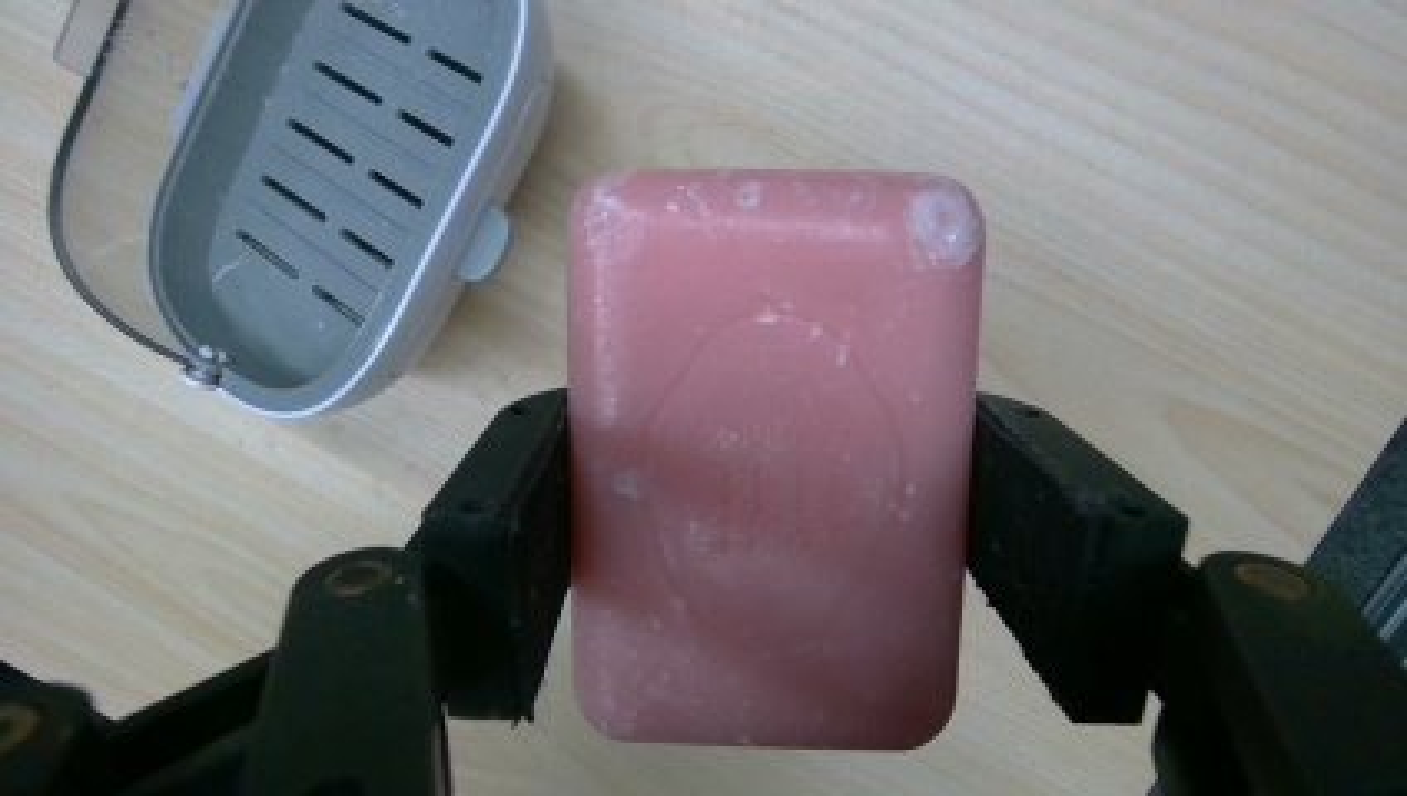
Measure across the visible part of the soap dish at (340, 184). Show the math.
Actual size ≈ 9.6 cm
Edge pixels: (51, 208), (502, 208)
Size in pixels = 502 − 51 = 451 px
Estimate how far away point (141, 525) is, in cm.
23.4
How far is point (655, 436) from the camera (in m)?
0.09
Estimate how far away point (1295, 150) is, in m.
0.19
